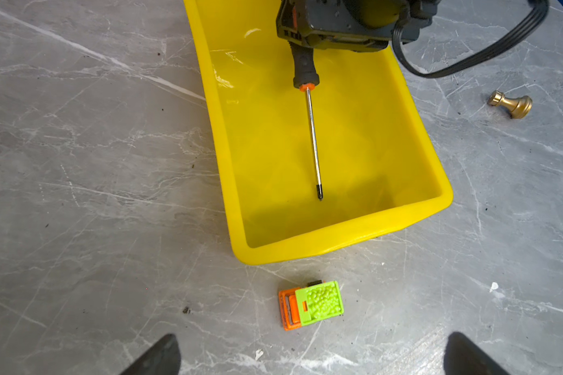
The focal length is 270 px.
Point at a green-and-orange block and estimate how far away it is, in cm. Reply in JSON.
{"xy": [312, 304], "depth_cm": 22.0}
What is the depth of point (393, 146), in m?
0.273
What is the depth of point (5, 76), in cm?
25.1
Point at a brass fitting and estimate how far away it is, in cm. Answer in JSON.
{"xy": [510, 102], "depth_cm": 36.8}
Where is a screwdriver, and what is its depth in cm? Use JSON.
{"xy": [312, 135], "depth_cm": 26.9}
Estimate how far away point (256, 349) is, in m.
0.227
